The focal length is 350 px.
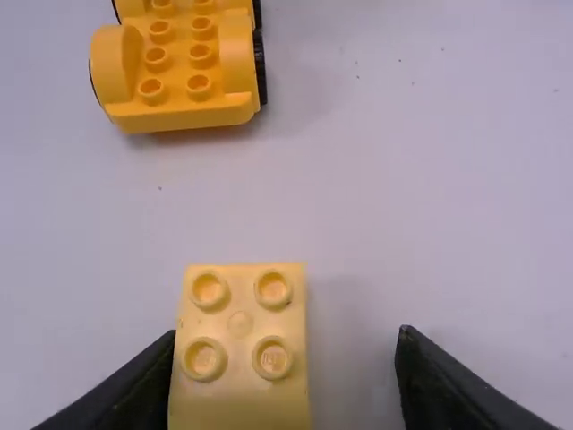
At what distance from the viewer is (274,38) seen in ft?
0.55

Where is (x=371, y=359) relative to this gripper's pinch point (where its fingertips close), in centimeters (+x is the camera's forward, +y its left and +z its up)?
(0.7, -2.4, -0.6)

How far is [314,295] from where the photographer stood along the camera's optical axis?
0.11 metres

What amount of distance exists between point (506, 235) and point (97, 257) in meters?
0.14

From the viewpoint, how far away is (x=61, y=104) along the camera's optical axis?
152mm

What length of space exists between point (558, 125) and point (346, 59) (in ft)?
0.30

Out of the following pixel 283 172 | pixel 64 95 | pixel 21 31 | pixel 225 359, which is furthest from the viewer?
pixel 21 31

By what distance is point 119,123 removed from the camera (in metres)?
0.12

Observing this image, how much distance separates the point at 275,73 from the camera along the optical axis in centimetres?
15.6

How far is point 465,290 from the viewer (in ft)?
0.36

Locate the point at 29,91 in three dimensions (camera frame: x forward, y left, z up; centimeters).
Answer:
(15.6, 11.6, 5.7)

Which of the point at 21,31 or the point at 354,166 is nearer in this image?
the point at 354,166

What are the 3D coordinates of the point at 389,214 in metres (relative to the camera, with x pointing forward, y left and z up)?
(0.123, -0.035, 0.002)

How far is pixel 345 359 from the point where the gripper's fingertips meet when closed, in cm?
1.9

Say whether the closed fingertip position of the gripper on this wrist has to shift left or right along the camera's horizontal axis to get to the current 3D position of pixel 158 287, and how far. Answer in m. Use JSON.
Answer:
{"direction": "left", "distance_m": 0.042}

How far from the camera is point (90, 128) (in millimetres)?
145

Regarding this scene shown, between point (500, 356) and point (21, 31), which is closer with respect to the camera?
point (500, 356)

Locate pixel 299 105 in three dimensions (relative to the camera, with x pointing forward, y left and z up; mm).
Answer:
(147, -5, 48)

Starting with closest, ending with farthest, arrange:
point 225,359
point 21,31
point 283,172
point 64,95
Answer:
point 225,359
point 283,172
point 64,95
point 21,31

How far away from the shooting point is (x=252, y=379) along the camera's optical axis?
0.258 ft

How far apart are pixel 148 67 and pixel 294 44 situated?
0.07 metres

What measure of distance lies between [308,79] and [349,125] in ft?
0.10

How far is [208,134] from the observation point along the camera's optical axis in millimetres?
141

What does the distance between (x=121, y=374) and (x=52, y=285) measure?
0.07 metres

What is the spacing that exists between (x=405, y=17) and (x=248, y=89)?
10.3 centimetres

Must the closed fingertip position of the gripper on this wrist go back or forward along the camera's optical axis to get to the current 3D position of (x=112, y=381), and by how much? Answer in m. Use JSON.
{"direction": "back", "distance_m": 0.029}

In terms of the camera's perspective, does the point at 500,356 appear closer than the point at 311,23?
Yes
